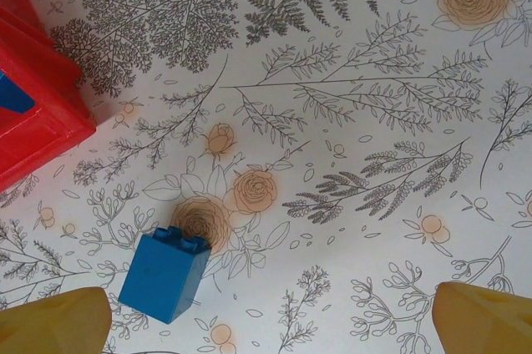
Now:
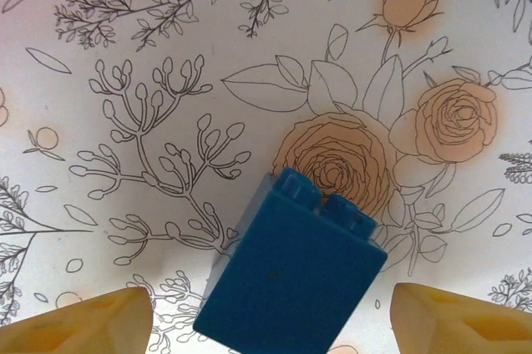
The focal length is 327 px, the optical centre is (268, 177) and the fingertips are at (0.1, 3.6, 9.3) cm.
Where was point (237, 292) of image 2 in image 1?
[134, 282]
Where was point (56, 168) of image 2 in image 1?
[74, 242]
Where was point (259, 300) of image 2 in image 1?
[143, 284]
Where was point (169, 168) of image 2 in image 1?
[123, 235]
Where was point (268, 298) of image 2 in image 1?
[147, 283]
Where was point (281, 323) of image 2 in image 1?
[154, 294]
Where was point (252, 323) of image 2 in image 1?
[142, 296]
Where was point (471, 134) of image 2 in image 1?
[264, 196]
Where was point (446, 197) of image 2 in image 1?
[259, 230]
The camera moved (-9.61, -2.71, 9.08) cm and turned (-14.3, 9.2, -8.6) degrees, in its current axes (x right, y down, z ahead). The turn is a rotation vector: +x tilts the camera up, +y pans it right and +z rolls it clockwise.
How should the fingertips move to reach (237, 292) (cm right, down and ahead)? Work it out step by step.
Match in image 1: (134, 282)
Lens distortion: small
With the camera's turn undone = (134, 282) rotated by (14.3, -9.2, 8.6) degrees = (66, 176)
Shift in x = 66 - 237 = -171 px
Pixels from centre = 66 - 268 = -202 px
Depth = (focal length * move right - pixels from centre * move ahead) / shift = (327 * (-9.61) - (-202) * 9.08) / (-171) = (-3142.47 - (-1834.16)) / (-171) = -1308.31 / (-171) = 7.7 cm
Right of the camera = (x - centre x) * depth / focal length = (237 - 268) * 7.7 / 327 = -0.7 cm
Down from the camera = (y - centre y) * depth / focal length = (292 - 177) * 7.7 / 327 = 2.7 cm
Offset = (right, down, depth) - fingertips = (-0.7, 2.7, 7.7) - (0.1, 3.6, 9.3) = (-0.8, -0.9, -1.6) cm
Between the fingers? maybe
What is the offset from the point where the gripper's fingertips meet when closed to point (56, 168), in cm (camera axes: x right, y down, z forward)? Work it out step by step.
Match in image 1: (74, 242)
Lens distortion: small
With the camera's turn undone = (74, 242) rotated by (14.3, -9.2, 8.6) degrees = (-6, 125)
Shift in x = -6 - 56 = -62 px
Pixels from centre = -6 - 268 = -274 px
Depth = (focal length * move right - pixels from centre * move ahead) / shift = (327 * (-9.61) - (-274) * 9.08) / (-62) = (-3142.47 - (-2487.92)) / (-62) = -654.55 / (-62) = 10.6 cm
Right of the camera = (x - centre x) * depth / focal length = (56 - 268) * 10.6 / 327 = -6.9 cm
Down from the camera = (y - centre y) * depth / focal length = (168 - 177) * 10.6 / 327 = -0.3 cm
Offset = (right, down, depth) - fingertips = (-6.9, -0.3, 10.6) - (0.1, 3.6, 9.3) = (-7.0, -3.9, 1.3) cm
Between the fingers? no
